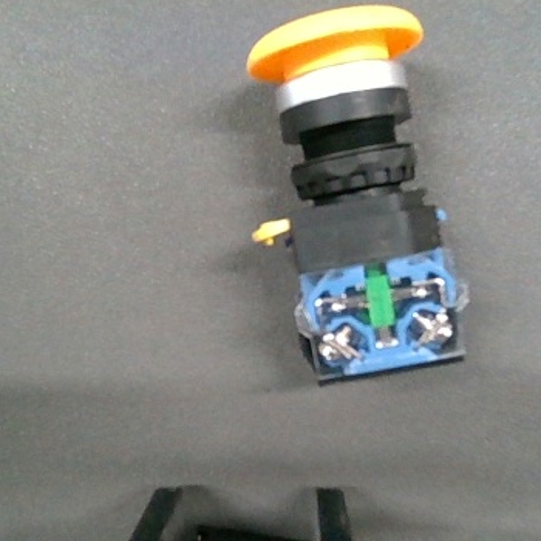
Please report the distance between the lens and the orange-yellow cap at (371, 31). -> 119 millimetres
